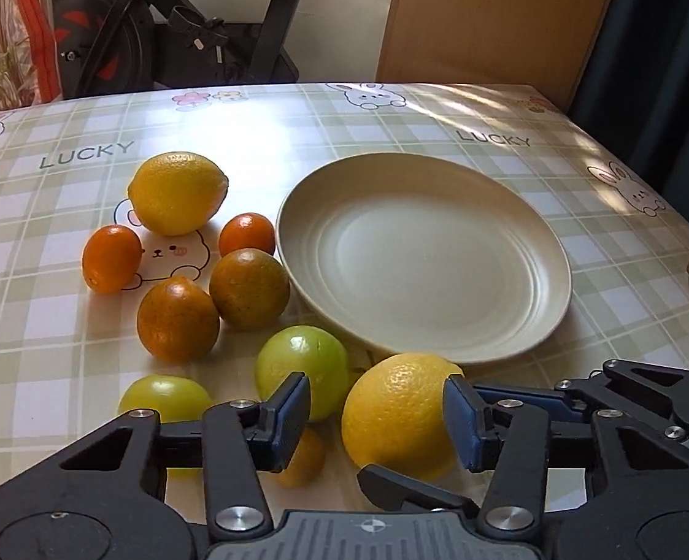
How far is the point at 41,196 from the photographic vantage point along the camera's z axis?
0.304 meters

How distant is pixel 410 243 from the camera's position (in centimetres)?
30.9

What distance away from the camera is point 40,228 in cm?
28.0

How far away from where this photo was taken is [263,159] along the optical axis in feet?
1.204

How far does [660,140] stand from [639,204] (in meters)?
0.175

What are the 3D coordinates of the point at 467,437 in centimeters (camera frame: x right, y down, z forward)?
(3.0, 3.9, 10.7)

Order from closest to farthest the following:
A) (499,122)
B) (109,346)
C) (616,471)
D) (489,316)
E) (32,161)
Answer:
(616,471)
(109,346)
(489,316)
(32,161)
(499,122)

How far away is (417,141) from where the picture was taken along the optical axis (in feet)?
1.377

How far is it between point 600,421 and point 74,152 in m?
0.423

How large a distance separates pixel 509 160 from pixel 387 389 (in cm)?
32.4

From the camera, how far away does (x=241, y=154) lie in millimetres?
368

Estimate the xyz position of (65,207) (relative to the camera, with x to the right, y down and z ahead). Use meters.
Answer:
(-0.213, -0.054, 0.300)

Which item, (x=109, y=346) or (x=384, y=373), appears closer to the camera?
(x=384, y=373)

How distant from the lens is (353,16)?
1178mm

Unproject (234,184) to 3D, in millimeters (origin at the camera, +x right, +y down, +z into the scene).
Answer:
(-85, -72, 339)

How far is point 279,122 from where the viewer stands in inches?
16.39

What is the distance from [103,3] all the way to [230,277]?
1120 mm

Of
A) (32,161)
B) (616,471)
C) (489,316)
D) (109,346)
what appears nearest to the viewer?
(616,471)

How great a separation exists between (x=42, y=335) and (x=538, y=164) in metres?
0.449

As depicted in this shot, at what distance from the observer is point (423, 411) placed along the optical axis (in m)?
0.169

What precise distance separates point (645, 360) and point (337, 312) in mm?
213

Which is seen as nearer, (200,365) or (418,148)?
(200,365)

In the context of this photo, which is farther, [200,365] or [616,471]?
[200,365]
